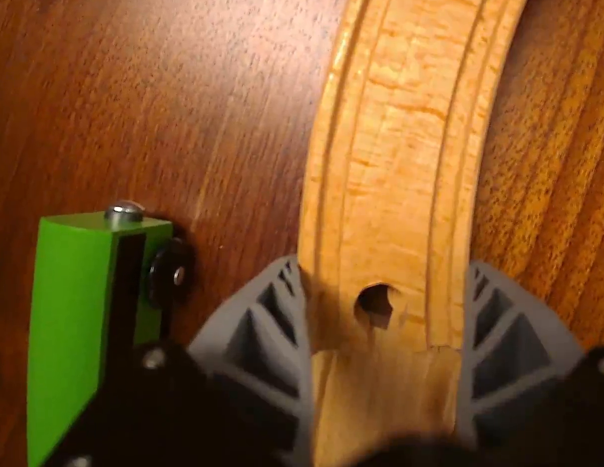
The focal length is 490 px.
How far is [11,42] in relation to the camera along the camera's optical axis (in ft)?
0.530

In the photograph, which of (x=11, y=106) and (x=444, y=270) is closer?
(x=444, y=270)

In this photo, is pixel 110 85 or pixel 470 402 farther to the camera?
pixel 110 85

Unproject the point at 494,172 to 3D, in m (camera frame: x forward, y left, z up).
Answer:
(0.128, -0.053, 0.015)

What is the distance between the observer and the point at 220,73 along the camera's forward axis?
0.473 feet

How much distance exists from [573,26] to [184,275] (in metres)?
0.135

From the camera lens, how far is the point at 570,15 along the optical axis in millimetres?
118

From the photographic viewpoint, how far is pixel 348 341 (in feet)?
0.398

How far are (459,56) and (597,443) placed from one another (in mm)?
80

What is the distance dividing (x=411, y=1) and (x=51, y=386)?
12.6 cm

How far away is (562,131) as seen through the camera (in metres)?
0.123

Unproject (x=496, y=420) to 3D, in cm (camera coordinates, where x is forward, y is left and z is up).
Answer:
(7.5, -3.0, -3.0)

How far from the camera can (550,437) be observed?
0.210ft

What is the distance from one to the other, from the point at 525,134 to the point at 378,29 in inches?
2.12

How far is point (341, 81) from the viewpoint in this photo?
0.107 metres

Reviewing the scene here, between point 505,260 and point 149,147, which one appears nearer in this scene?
point 505,260

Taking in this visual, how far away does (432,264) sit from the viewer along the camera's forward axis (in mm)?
114

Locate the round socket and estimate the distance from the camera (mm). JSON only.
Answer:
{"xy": [377, 303], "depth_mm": 121}
